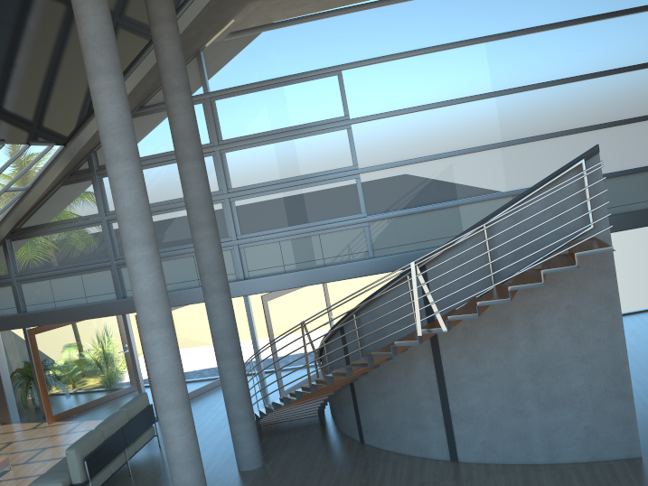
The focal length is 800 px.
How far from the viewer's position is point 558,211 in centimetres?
918

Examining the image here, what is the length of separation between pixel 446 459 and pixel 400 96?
683 cm

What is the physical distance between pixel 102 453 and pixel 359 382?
12.3 ft

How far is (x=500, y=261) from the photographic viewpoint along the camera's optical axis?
31.0ft

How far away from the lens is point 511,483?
9.19 metres

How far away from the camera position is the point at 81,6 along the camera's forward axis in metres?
8.41

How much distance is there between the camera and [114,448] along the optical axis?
11.4m

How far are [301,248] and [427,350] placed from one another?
16.9ft

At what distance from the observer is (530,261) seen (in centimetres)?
933

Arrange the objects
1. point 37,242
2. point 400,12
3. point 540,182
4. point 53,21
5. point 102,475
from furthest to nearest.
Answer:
point 37,242 > point 400,12 > point 102,475 > point 53,21 > point 540,182

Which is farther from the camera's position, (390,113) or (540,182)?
(390,113)

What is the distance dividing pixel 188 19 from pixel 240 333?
38.2ft

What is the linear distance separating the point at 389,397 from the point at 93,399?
843 cm

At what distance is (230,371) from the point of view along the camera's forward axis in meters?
11.0

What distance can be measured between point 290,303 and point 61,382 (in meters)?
5.14

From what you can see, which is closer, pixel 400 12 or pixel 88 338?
pixel 400 12

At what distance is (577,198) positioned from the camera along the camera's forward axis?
9132 mm

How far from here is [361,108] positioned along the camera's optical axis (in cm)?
1449

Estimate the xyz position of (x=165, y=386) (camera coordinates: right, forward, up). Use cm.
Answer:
(-174, 871, -158)

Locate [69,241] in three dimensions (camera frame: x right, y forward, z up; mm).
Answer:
(-5058, 15755, 27)

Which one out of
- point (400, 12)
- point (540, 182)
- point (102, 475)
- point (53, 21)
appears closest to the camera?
point (540, 182)

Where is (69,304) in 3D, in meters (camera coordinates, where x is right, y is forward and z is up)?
(-5.14, 15.94, -1.25)
